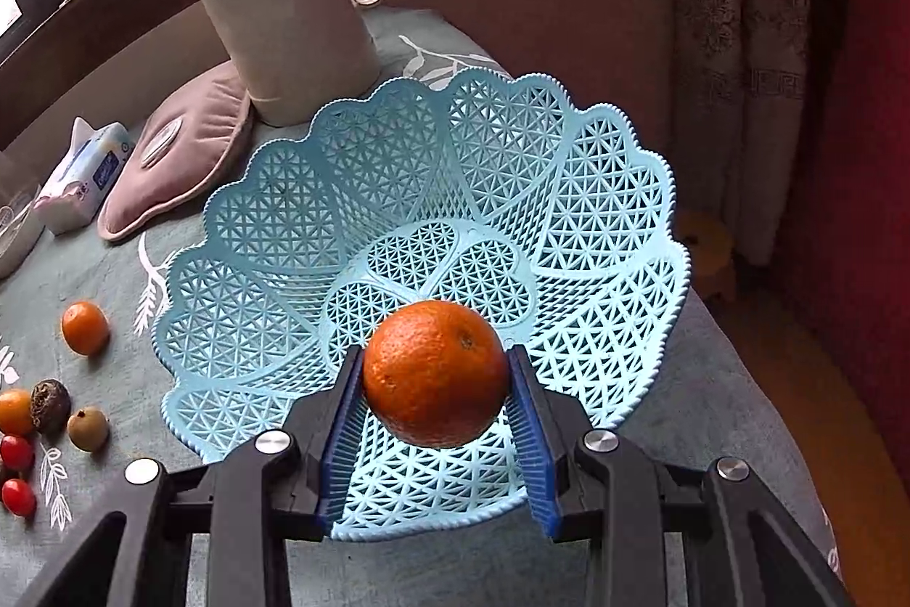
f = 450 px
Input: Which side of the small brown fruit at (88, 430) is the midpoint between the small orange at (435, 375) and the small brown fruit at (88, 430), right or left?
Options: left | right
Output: right
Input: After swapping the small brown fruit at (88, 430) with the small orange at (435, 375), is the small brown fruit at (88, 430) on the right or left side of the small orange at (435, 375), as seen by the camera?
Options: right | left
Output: right
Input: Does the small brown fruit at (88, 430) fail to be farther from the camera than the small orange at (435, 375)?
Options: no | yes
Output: no
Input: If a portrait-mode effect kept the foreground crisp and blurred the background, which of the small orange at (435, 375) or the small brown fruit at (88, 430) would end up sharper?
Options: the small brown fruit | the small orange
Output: the small orange
